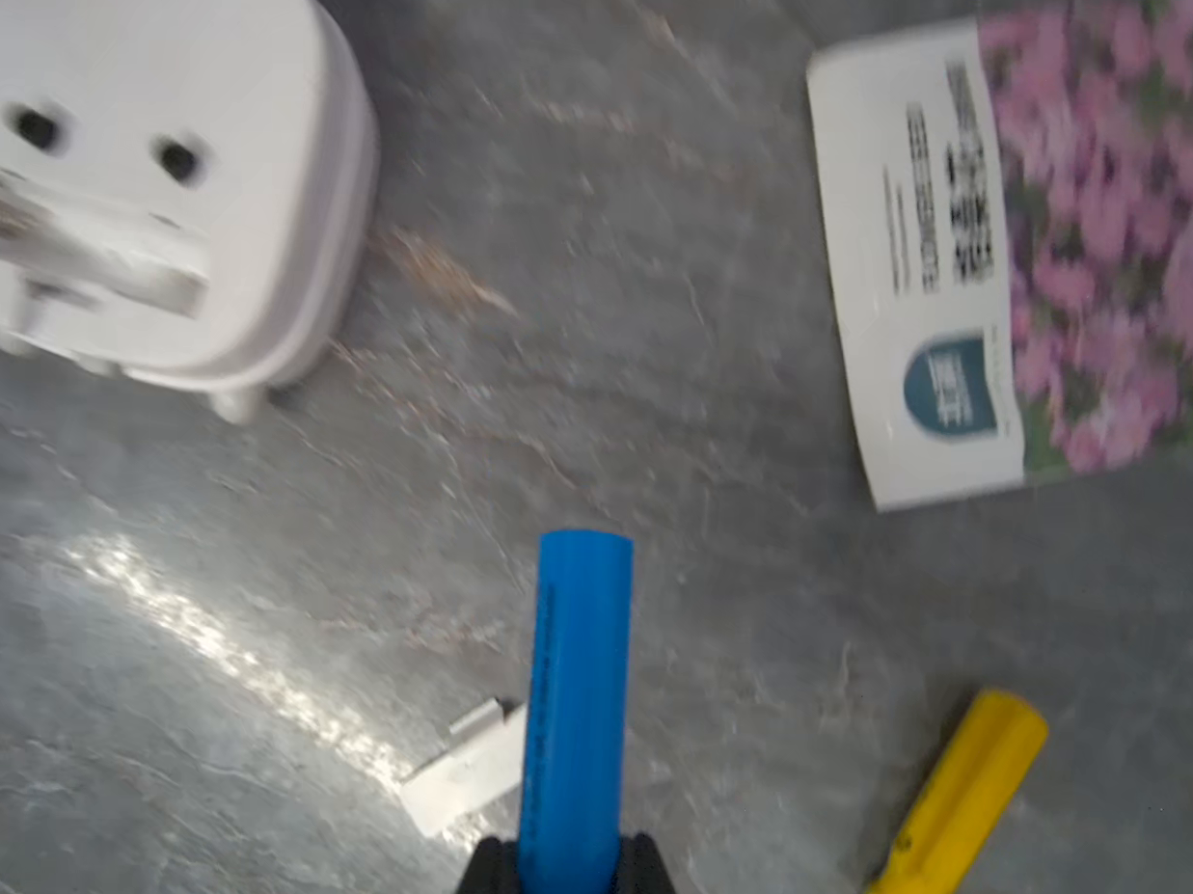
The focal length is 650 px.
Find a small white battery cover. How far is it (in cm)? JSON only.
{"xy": [465, 778], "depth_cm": 18.2}
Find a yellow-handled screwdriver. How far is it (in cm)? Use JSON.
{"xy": [957, 817], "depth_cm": 16.7}
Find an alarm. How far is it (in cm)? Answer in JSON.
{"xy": [127, 166], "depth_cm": 13.7}
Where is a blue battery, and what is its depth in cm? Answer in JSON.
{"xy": [576, 720], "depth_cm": 8.8}
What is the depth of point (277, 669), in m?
0.181
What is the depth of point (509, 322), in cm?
17.7
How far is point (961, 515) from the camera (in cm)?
17.6
